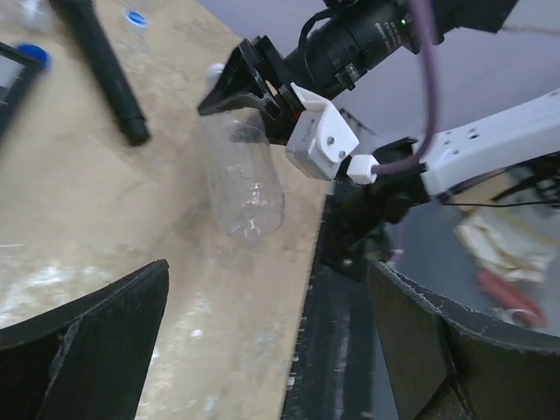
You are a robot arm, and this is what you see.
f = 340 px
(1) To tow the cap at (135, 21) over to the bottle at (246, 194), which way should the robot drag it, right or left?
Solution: right
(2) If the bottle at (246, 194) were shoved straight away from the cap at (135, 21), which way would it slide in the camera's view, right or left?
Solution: right
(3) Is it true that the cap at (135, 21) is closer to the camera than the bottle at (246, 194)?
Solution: no
